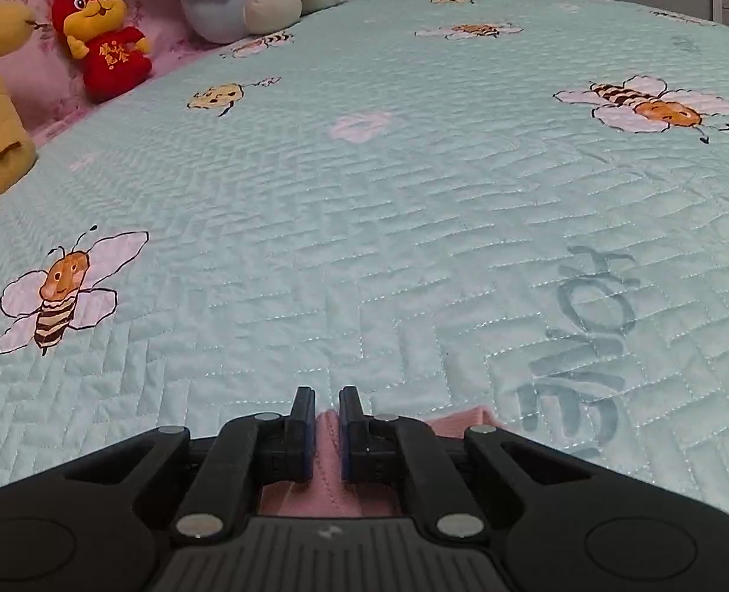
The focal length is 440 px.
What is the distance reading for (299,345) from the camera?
18.1 centimetres

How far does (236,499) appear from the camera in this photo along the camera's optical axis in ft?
0.211

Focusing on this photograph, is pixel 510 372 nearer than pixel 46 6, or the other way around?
pixel 510 372

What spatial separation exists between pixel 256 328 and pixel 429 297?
77 mm

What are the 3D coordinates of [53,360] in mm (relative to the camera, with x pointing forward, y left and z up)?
(202, 174, -37)

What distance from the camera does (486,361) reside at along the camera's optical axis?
0.159 m

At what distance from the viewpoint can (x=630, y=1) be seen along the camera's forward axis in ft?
4.016

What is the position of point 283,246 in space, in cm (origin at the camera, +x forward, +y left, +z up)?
(23.1, 4.3, 2.7)

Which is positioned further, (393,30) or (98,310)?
(393,30)

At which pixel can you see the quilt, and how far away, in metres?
[391,237], 0.220 metres

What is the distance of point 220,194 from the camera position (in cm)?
29.1

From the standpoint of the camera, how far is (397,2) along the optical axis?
785 mm

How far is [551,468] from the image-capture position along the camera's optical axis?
7.7cm

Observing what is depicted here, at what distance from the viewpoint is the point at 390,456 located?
97 mm

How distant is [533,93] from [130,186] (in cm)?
35.7

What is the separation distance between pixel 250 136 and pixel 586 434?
0.341 metres

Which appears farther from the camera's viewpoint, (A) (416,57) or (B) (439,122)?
(A) (416,57)

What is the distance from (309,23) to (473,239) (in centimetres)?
76.1
